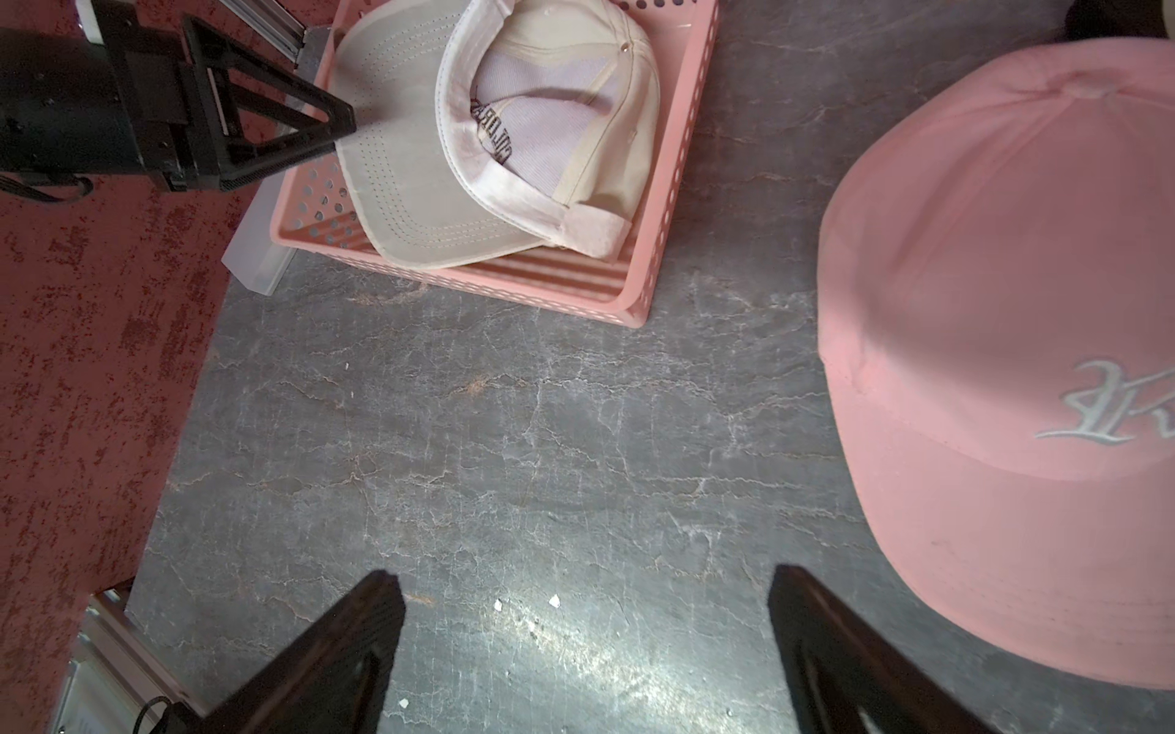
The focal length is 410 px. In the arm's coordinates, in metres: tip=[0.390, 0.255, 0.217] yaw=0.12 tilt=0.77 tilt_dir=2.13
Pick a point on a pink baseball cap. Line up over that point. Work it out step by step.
Pink baseball cap: at (997, 230)
Going straight down, the gripper lands at: (695, 503)
Offset right in the image ≈ 0.134 m
Offset up in the image ≈ 0.111 m
Image right, in the arm's axes = (cos(yaw), sin(yaw)) = (cos(0.12), sin(0.12)) = (0.993, 0.120)
Image up, in the arm's axes = (-sin(yaw), cos(yaw)) = (-0.120, 0.993)
Move = offset right · image right + offset up · image up = 0.134 · (0.993, 0.120) + 0.111 · (-0.120, 0.993) = (0.120, 0.126) m
New position = tip + move = (0.390, 0.255) + (0.120, 0.126) = (0.510, 0.381) m
Length of the move = √(0.120² + 0.126²) = 0.174 m
Already lined up (within 0.02 m)? 0.174 ≥ 0.02, so no
